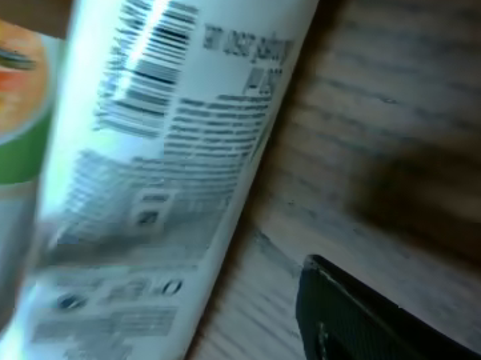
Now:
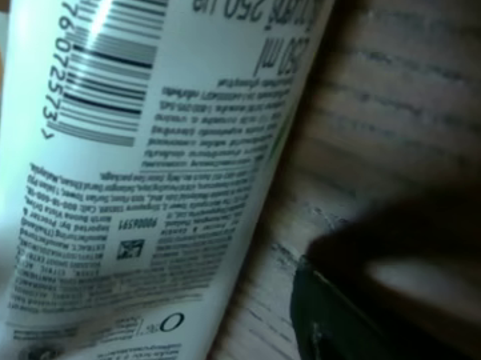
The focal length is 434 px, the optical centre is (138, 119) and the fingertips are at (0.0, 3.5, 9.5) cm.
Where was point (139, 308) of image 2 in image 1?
[148, 271]
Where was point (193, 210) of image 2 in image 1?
[195, 191]
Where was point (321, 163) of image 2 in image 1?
[294, 165]
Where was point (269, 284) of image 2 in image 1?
[252, 267]
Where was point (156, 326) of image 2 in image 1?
[160, 289]
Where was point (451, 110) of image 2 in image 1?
[387, 127]
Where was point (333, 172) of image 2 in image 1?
[302, 172]
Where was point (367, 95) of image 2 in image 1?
[329, 114]
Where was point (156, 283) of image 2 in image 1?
[163, 250]
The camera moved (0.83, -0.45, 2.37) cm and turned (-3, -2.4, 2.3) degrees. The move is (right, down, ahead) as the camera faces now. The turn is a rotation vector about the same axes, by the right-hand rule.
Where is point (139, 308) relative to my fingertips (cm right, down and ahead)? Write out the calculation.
Match in image 1: (148, 271)
Lens distortion: small
Without the rotation = (148, 271) rotated by (3, 2.4, -2.3) degrees = (171, 245)
Disparity in y = 245 - 308 = -63 px
Pixels from centre = 245 - 119 = 126 px
Depth = (focal length * move down - pixels from centre * move ahead) / disparity = (434 * (-0.45) - 126 * 2.37) / (-63) = (-195.3 - 298.62) / (-63) = -493.92 / (-63) = 7.8 cm
Right of the camera = (x - centre x) * depth / focal length = (139 - 138) * 7.8 / 434 = 0.0 cm
Down from the camera = (y - centre y) * depth / focal length = (308 - 119) * 7.8 / 434 = 3.4 cm
From the fingertips = (right, down, depth) - fingertips = (0.0, 3.4, 7.8) - (0.0, 3.5, 9.5) = (0.0, -0.1, -1.7) cm
If I closed now, would that point be between the fingertips? yes
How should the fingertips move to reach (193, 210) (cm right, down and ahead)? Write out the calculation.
Match in image 1: (195, 191)
Lens distortion: small
Without the rotation = (195, 191) rotated by (3, 2.4, -2.3) degrees = (216, 166)
Disparity in y = 166 - 210 = -44 px
Pixels from centre = 166 - 119 = 47 px
Depth = (focal length * move down - pixels from centre * move ahead) / disparity = (434 * (-0.45) - 47 * 2.37) / (-44) = (-195.3 - 111.39) / (-44) = -306.69 / (-44) = 7.0 cm
Right of the camera = (x - centre x) * depth / focal length = (193 - 138) * 7.0 / 434 = 0.9 cm
Down from the camera = (y - centre y) * depth / focal length = (210 - 119) * 7.0 / 434 = 1.5 cm
From the fingertips = (right, down, depth) - fingertips = (0.9, 1.5, 7.0) - (0.0, 3.5, 9.5) = (0.9, -2.0, -2.5) cm
If I closed now, would that point be between the fingertips? no
